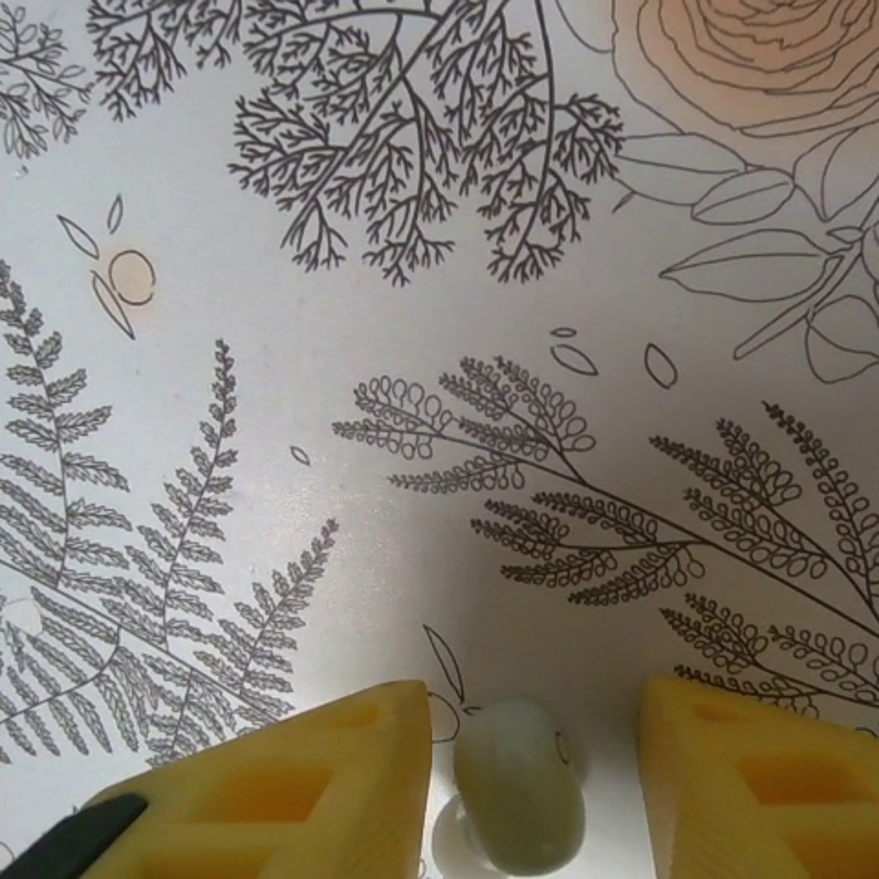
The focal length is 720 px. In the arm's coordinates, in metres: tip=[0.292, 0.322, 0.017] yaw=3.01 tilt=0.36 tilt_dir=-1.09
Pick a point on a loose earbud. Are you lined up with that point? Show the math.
Loose earbud: at (520, 806)
Going straight down, the gripper lands at: (534, 711)
Offset right in the image ≈ 0.000 m
Offset up in the image ≈ -0.009 m
Image right, in the arm's axes = (cos(yaw), sin(yaw)) = (cos(3.01), sin(3.01)) = (-0.991, 0.131)
Image up, in the arm's axes = (-sin(yaw), cos(yaw)) = (-0.131, -0.991)
Move = offset right × image right + offset up × image up = 0.000 × (-0.991, 0.131) + (-0.009) × (-0.131, -0.991) = (0.001, 0.009) m
Target = tip + move = (0.292, 0.322) + (0.001, 0.009) = (0.293, 0.331) m
Distance to move = √(0.001² + 0.009²) = 0.009 m
Lined up (within 0.02 m)? 0.009 < 0.02, so yes
